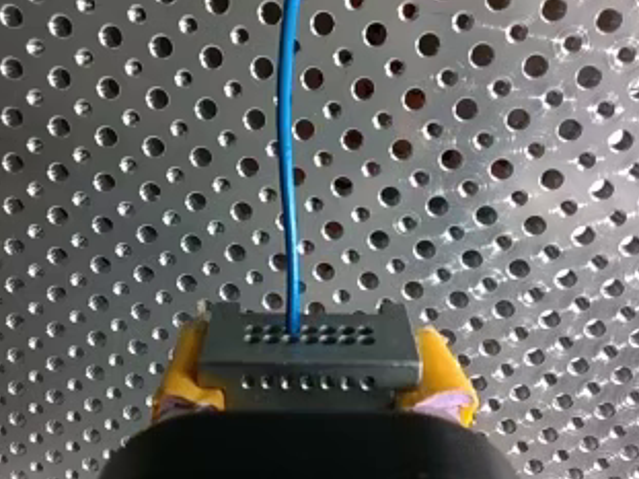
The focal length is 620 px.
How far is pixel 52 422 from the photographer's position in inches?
12.66

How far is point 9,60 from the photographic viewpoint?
0.249m

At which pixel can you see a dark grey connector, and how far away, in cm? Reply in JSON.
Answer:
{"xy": [307, 348], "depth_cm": 11.5}

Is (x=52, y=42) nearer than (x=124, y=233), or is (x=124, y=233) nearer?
(x=52, y=42)

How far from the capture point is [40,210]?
27.2 cm

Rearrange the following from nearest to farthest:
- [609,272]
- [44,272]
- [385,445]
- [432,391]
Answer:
[385,445] < [432,391] < [609,272] < [44,272]

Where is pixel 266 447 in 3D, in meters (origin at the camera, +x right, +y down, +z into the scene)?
(-0.006, 0.025, 0.074)

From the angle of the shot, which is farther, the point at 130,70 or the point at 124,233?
the point at 124,233

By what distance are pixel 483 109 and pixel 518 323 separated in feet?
0.317

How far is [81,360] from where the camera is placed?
302 mm

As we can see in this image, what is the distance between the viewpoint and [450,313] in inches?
10.87

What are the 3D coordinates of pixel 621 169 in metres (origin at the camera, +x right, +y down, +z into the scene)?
(0.118, -0.027, 0.246)

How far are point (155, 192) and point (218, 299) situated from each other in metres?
0.056

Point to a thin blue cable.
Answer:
(286, 167)

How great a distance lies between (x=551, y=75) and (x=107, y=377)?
241mm

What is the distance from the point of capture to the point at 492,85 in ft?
0.782

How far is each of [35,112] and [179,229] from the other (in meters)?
0.075

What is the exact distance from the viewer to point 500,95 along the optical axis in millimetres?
240

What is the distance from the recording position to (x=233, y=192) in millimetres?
262
